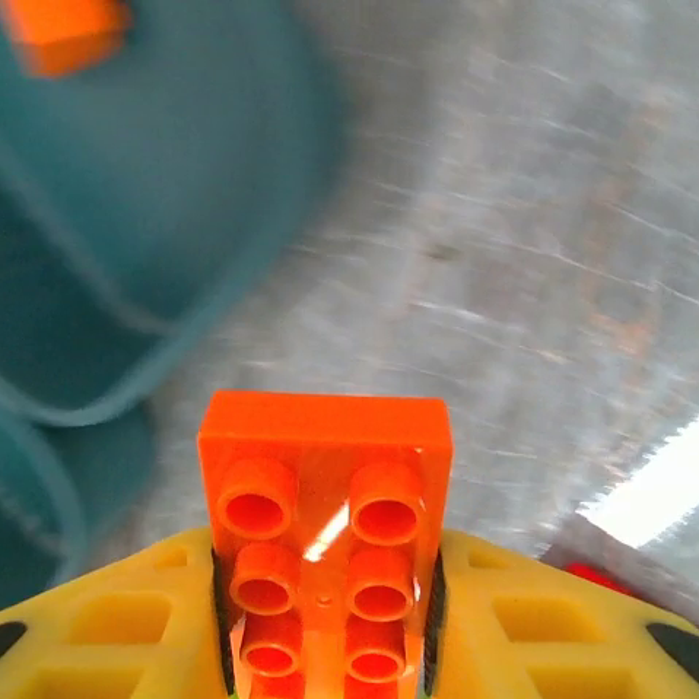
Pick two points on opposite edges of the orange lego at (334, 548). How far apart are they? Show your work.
Real size ≈ 3.0 cm
Edges: (215, 544), (437, 553)
Apparent size = √((437 - 215)² + (553 - 544)²) = 222 px
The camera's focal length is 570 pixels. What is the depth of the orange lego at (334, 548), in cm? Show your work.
Depth = focal length · real size / apparent size = 570 · 3.0 / 222 = 7.7 cm
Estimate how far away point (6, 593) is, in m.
0.30
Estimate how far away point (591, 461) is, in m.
0.20
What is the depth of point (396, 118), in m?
0.18
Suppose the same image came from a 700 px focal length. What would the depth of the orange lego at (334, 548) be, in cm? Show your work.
Depth = focal length · real size / apparent size = 700 · 3.0 / 222 = 9.5 cm
